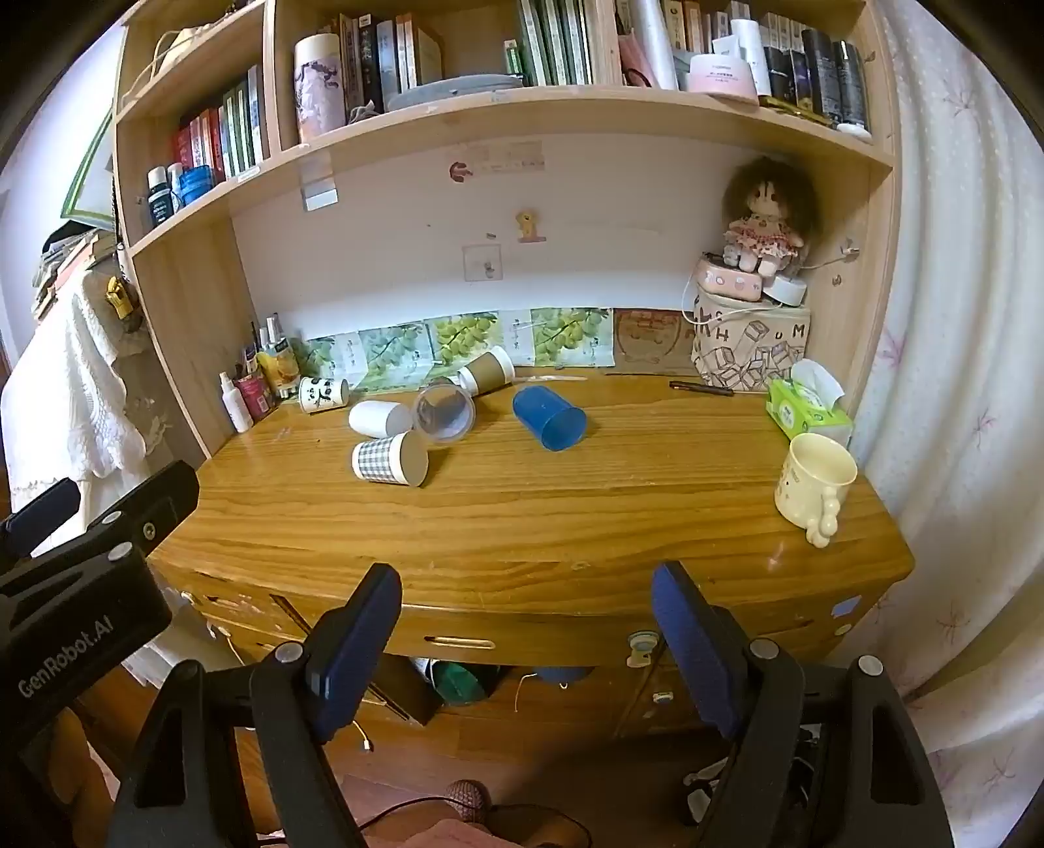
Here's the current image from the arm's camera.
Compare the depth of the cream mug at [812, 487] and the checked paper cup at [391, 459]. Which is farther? the checked paper cup
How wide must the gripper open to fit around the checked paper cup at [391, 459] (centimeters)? 5.7 cm
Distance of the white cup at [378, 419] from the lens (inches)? 21.8 in
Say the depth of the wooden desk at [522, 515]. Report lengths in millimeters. 450 mm
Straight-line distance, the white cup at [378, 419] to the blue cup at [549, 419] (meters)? 0.249 m
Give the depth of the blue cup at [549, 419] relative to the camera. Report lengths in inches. 19.7 in
